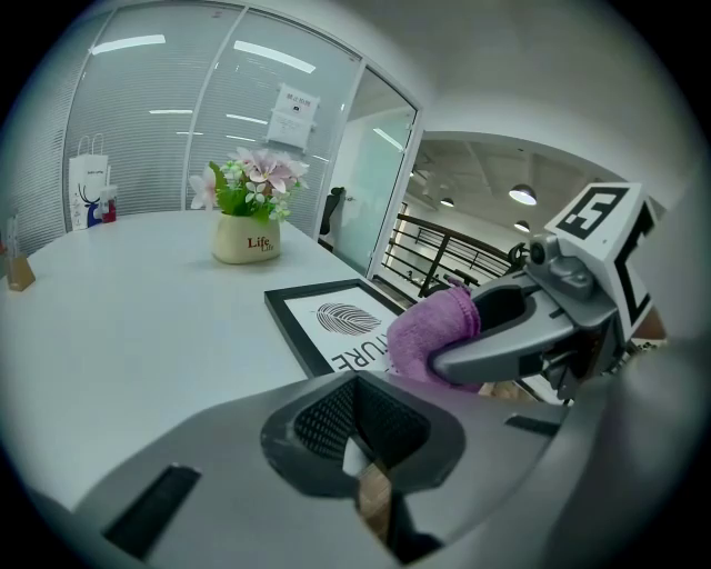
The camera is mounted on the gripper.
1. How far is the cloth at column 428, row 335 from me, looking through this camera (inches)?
4.5 in
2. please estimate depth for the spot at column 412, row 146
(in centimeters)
164.7 cm
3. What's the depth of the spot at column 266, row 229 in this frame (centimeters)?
25.8 cm
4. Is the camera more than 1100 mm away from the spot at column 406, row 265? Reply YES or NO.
YES
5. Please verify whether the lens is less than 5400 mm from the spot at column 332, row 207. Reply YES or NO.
YES
